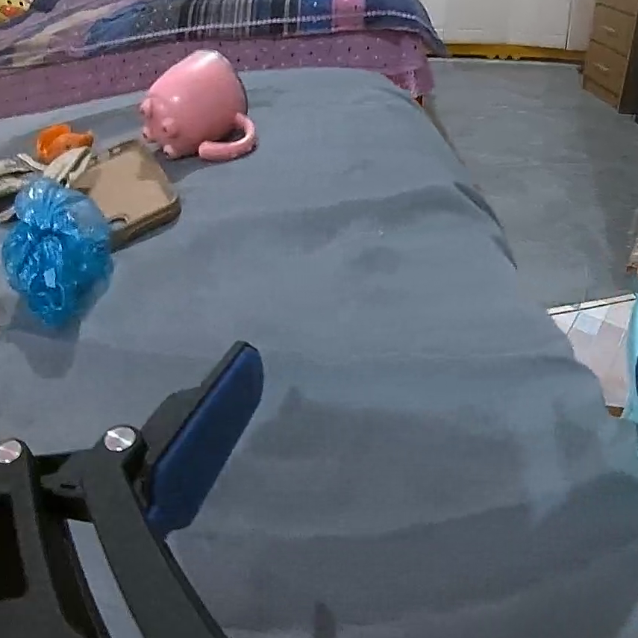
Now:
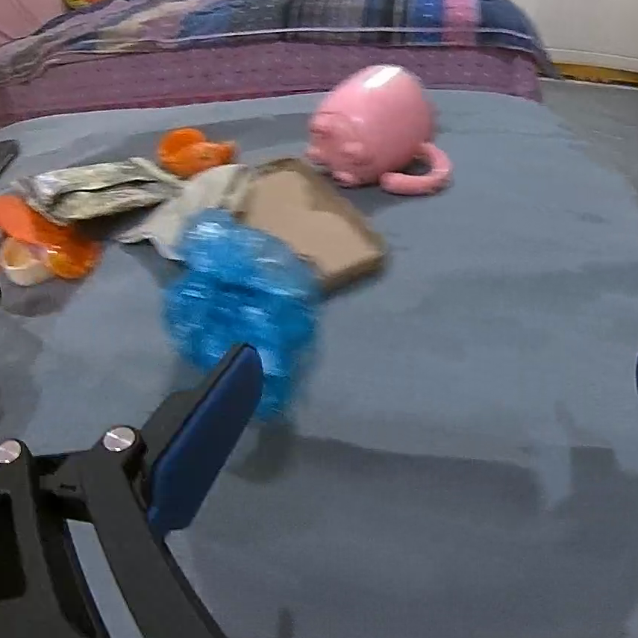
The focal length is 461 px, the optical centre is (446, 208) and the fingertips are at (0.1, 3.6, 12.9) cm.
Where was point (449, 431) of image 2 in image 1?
[186, 341]
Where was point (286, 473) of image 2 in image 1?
[68, 373]
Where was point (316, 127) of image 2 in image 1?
[143, 110]
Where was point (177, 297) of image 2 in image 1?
[8, 242]
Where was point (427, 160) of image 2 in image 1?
[240, 130]
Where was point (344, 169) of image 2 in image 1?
[166, 143]
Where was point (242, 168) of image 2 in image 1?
[87, 149]
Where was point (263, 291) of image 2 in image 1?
[63, 232]
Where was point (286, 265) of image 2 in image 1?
[83, 211]
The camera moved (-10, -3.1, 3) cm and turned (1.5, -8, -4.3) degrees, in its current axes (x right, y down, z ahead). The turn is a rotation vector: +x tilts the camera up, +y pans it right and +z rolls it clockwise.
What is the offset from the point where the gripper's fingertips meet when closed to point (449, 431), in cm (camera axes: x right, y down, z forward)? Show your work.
In image 1: (186, 341)
Lens distortion: too large to triangulate
Depth by eye: about 16.5 cm
Right of the camera: about 0.1 cm
Down from the camera: about 8.7 cm
Offset = (right, down, depth) - fingertips = (0.1, 8.7, 16.5) - (0.1, 3.6, 12.9) = (0.0, 5.1, 3.6) cm
Is that point where the fingertips would close? no
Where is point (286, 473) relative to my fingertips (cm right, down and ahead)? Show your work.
In image 1: (68, 373)
Lens distortion: too large to triangulate
Depth by eye: about 14.3 cm
Right of the camera: about -6.0 cm
Down from the camera: about 9.9 cm
Offset = (right, down, depth) - fingertips = (-6.0, 9.9, 14.3) - (0.1, 3.6, 12.9) = (-6.1, 6.3, 1.4) cm
Is that point where the fingertips would close? no
